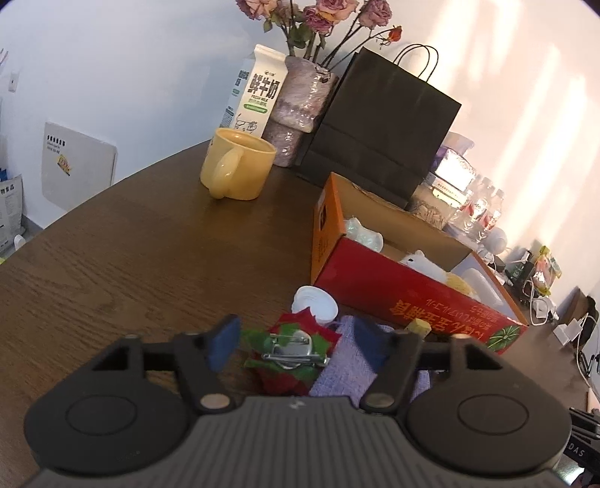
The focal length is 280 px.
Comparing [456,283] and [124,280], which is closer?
[124,280]

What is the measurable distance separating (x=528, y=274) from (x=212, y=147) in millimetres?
1002

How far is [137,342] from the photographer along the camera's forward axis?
0.266 ft

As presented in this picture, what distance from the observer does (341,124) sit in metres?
0.545

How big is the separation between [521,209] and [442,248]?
1.658 ft

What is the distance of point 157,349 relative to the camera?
0.278ft

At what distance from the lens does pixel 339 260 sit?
25.7 centimetres

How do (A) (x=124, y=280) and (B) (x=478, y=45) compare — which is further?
(B) (x=478, y=45)

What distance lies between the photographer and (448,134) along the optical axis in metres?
0.589

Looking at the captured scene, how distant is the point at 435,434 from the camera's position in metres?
0.044

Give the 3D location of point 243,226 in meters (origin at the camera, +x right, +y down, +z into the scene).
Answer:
(-0.067, -0.029, 0.335)

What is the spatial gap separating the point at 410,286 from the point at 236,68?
25.65 inches

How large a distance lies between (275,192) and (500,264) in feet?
2.469

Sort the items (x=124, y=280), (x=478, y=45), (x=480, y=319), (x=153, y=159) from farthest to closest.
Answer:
(x=153, y=159)
(x=478, y=45)
(x=480, y=319)
(x=124, y=280)

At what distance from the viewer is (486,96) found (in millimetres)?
548

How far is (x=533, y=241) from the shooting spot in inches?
28.90

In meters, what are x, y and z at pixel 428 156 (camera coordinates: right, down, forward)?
(0.288, -0.207, 0.547)

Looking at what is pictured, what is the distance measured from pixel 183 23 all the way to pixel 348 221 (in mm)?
715

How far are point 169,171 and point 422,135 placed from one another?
1.653 feet

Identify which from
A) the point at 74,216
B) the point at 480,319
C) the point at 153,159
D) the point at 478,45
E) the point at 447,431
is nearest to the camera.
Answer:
the point at 447,431

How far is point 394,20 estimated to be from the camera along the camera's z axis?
0.487m

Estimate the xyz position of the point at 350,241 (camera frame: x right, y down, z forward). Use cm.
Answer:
(4.7, -0.8, 24.5)

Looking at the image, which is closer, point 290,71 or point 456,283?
point 456,283
